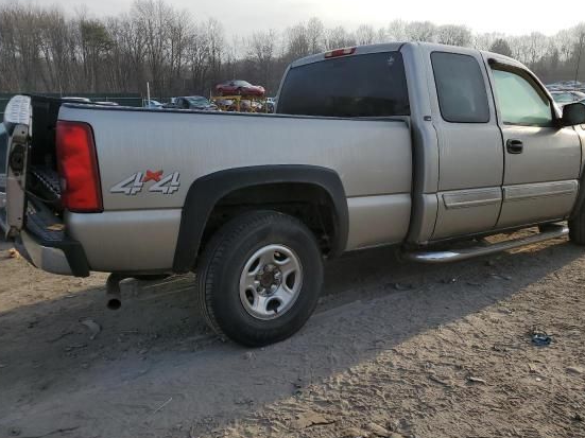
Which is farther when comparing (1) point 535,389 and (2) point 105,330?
(2) point 105,330

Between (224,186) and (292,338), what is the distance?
1.20 meters

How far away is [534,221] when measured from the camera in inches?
201

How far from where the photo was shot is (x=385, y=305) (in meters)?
4.24

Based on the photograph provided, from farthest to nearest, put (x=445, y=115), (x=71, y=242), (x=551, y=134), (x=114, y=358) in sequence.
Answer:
(x=551, y=134)
(x=445, y=115)
(x=114, y=358)
(x=71, y=242)

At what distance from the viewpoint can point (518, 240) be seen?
4.94m

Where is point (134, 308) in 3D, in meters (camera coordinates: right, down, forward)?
(-1.28, 0.72, 4.37)

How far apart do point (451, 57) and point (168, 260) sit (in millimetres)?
2860

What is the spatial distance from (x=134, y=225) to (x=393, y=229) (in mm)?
1950

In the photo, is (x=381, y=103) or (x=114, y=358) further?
(x=381, y=103)

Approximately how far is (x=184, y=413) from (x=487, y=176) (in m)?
3.05

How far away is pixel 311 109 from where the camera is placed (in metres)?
4.97

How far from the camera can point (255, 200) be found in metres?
3.58

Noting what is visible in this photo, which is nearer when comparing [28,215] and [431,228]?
[28,215]

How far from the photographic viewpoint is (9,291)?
192 inches

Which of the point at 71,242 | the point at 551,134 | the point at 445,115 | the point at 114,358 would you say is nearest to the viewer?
the point at 71,242

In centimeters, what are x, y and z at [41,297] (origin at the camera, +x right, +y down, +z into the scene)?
(-216, 68, 468)

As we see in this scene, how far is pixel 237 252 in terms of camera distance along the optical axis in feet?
10.8

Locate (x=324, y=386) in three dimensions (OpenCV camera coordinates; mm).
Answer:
(182, 954, 3042)

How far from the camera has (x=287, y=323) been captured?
11.8 feet

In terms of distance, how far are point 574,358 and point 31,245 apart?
332 centimetres

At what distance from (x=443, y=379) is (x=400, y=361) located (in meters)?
0.31

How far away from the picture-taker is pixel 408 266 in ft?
17.2
